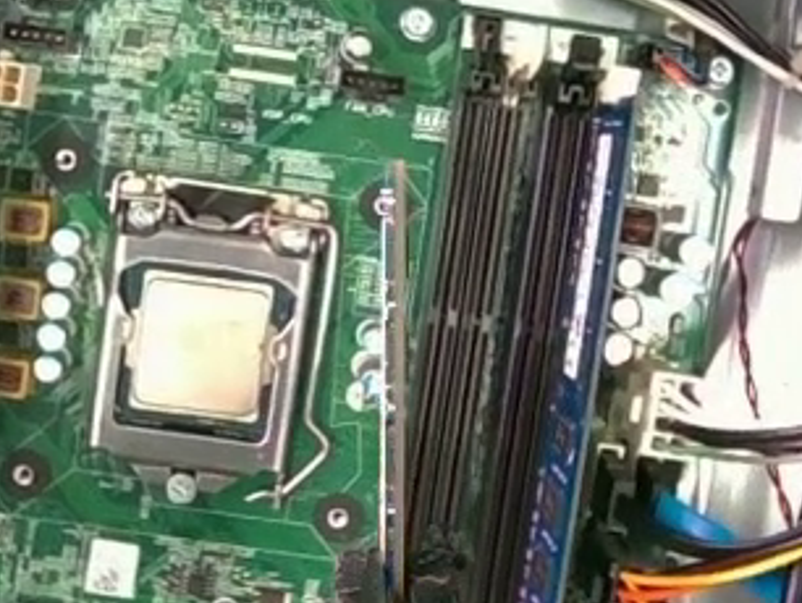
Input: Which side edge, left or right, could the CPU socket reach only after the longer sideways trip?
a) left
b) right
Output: b
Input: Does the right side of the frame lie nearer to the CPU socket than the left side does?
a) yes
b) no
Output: b
